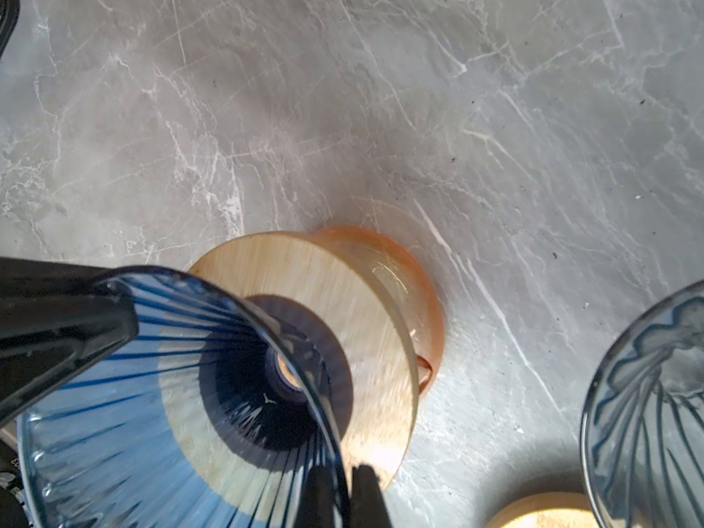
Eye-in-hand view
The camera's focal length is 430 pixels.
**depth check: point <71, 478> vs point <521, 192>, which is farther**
Point <521, 192>, by depth.

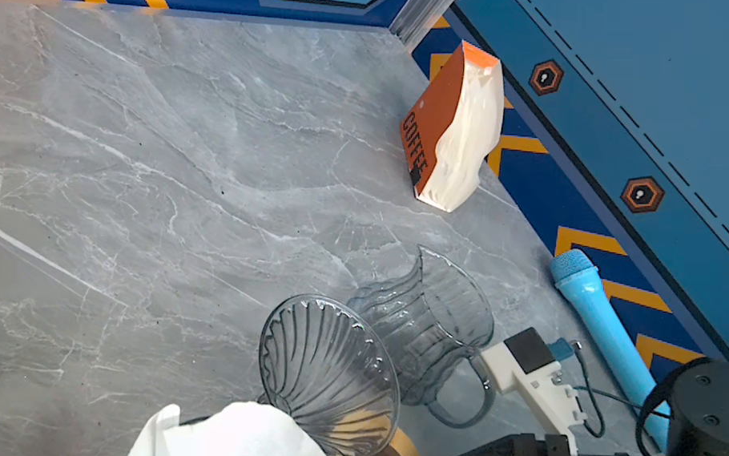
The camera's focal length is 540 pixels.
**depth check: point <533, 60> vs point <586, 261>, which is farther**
Point <533, 60>, by depth.

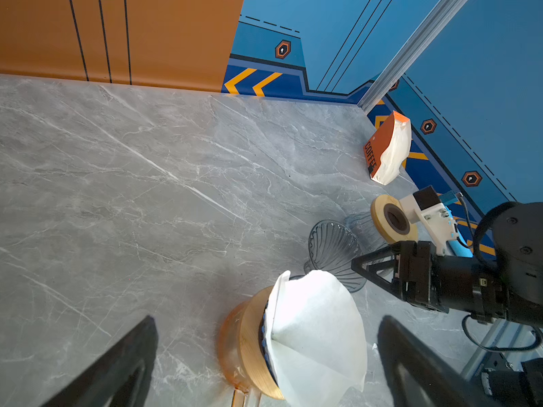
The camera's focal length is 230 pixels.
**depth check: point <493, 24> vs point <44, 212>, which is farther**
Point <493, 24>, by depth.

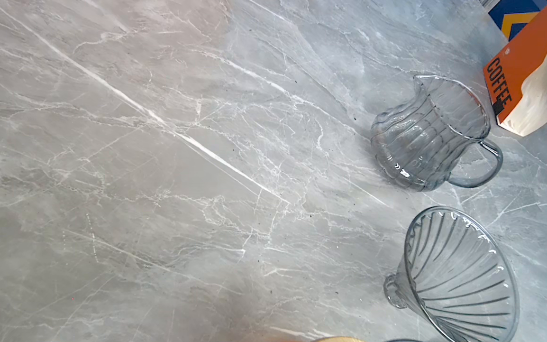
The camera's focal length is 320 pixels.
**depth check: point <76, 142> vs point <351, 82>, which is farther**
Point <351, 82>, by depth.

